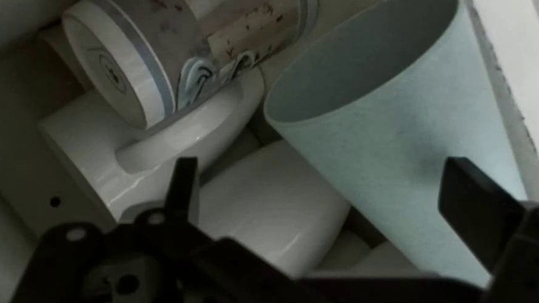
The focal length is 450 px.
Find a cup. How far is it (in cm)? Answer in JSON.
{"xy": [381, 103], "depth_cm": 15.0}
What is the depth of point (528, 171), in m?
0.208
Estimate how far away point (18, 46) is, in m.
0.349
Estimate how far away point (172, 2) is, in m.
0.204
